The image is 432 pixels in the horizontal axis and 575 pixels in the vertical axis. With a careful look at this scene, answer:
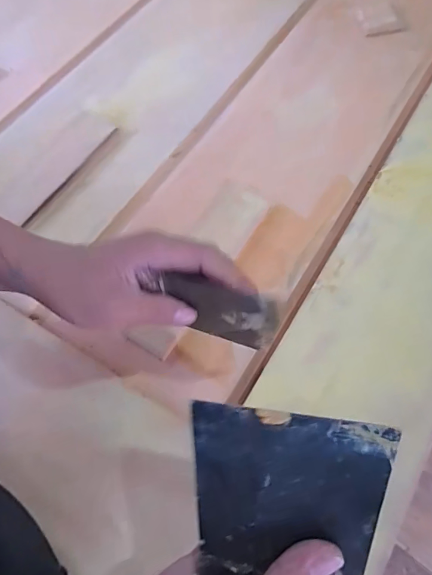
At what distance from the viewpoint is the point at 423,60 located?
48.9 cm

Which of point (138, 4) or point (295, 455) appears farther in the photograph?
point (138, 4)

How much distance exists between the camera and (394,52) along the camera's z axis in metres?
0.496

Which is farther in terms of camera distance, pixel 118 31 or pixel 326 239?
pixel 118 31

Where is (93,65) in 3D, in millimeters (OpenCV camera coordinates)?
(-155, -309, 559)

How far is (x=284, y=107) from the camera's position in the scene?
483 mm

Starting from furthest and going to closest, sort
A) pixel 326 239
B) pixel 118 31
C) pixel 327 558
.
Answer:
pixel 118 31
pixel 326 239
pixel 327 558

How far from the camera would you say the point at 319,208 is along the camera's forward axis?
433 mm

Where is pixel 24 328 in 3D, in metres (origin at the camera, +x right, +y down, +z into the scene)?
(-0.179, 0.036, 0.437)

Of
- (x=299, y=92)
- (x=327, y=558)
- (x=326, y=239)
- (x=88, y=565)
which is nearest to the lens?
(x=327, y=558)

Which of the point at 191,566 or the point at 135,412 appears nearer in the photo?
the point at 191,566

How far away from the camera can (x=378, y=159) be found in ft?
1.436

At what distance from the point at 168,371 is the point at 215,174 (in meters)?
0.236

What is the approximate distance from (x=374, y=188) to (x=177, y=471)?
1.145ft

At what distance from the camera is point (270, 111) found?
48.5 cm

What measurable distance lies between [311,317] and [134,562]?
0.248 m

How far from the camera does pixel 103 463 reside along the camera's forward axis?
0.371 m

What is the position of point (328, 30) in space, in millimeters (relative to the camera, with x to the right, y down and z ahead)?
(171, -379, 523)

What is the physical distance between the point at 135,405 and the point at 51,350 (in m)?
0.106

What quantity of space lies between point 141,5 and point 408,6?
40.9 cm

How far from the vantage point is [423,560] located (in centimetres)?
94.8

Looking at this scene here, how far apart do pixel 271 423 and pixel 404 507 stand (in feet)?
0.639

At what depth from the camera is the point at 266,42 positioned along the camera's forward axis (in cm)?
53.5
